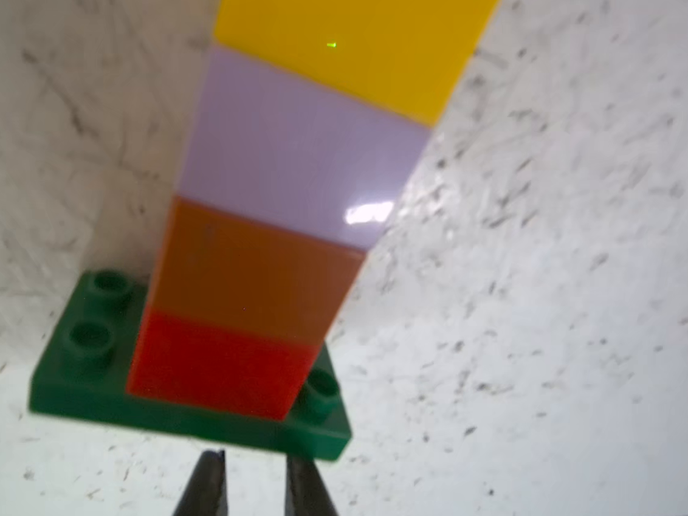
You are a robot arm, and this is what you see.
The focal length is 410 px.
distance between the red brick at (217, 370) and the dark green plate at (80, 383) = 2.5 cm
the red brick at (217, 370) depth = 6.9 cm
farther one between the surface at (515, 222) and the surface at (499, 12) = the surface at (515, 222)
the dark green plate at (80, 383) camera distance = 6.4 cm
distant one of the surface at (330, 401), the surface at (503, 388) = the surface at (503, 388)
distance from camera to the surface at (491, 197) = 10.6 cm
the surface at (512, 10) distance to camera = 8.5 cm
